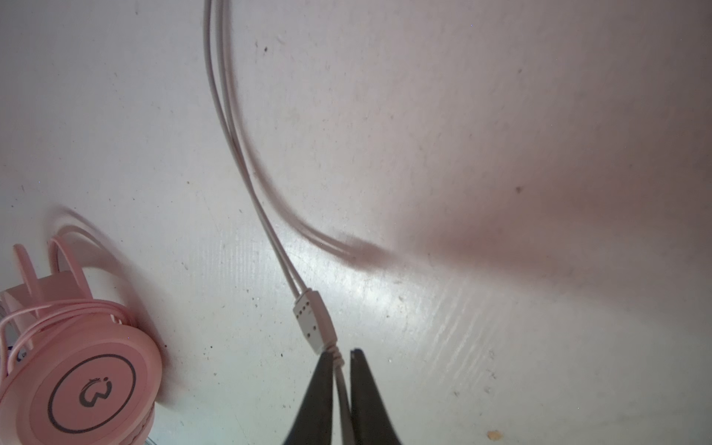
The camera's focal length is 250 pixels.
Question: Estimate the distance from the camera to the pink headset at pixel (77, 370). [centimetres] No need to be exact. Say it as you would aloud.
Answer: twenty centimetres

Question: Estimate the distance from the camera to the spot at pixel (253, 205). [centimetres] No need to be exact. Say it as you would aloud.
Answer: fifteen centimetres

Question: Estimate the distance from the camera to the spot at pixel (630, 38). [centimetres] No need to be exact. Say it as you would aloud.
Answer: seven centimetres

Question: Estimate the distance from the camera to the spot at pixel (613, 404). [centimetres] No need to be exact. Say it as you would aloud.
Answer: ten centimetres

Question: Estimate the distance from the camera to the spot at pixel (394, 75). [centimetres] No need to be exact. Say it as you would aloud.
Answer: ten centimetres

